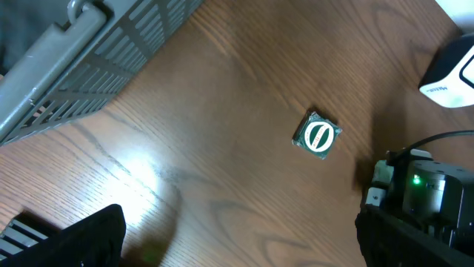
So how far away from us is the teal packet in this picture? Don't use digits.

Forty-one centimetres

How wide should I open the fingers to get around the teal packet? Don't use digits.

Six centimetres

